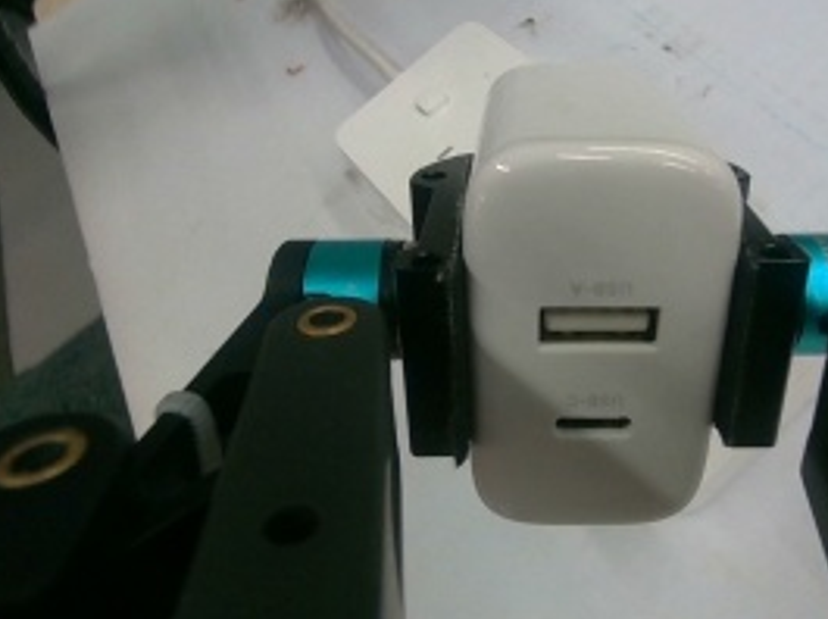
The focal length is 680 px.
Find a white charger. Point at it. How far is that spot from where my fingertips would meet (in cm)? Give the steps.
Where the fingertips would meet: pixel (571, 285), depth: about 11.2 cm
White charger: pixel (604, 207), depth: about 8.2 cm
Forward = object depth - fingertip depth = 8.2 - 11.2 = -3.0 cm
Right of the fingertips: about 0.2 cm
Down from the fingertips: about -1.1 cm
Total distance = sqrt(forward^2 + right^2 + down^2) = sqrt((-3.0)^2 + 0.2^2 + (-1.1)^2) = 3.2 cm
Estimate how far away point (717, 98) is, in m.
0.289
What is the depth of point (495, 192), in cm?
8.2
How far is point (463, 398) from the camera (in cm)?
9.3
